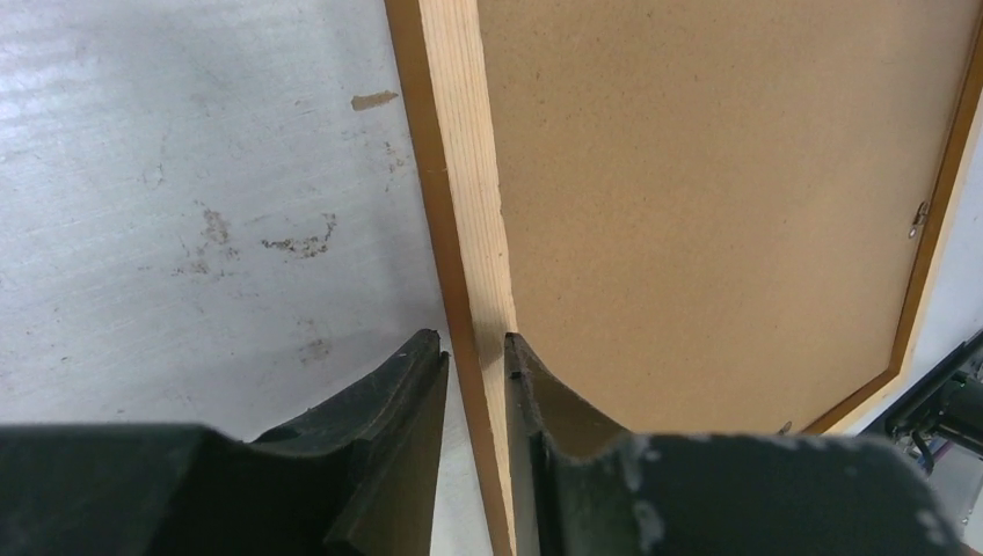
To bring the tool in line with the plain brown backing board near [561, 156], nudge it right.
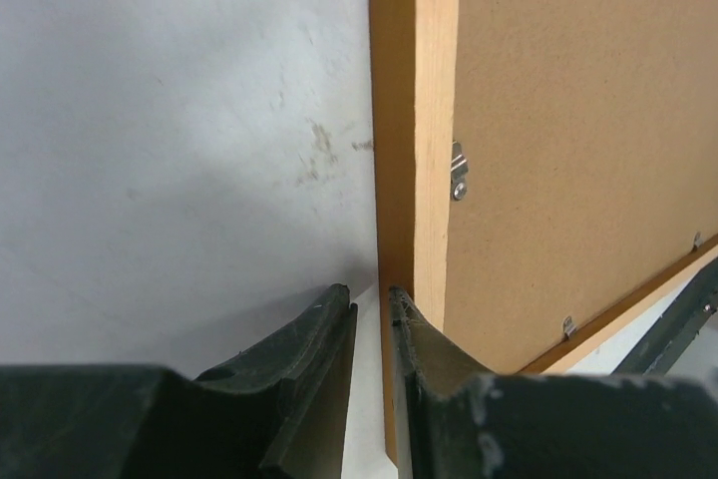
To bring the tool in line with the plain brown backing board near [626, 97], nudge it right.
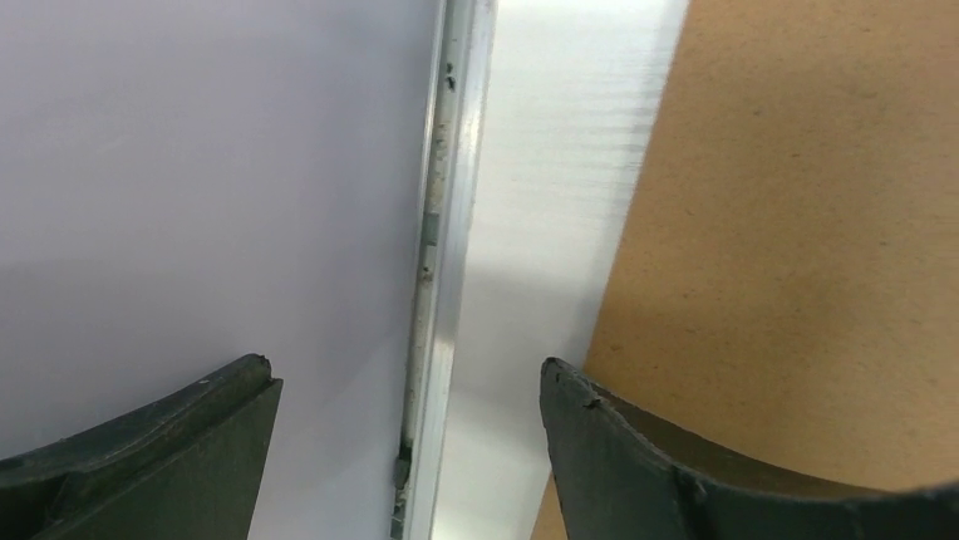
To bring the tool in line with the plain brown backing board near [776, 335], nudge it right.
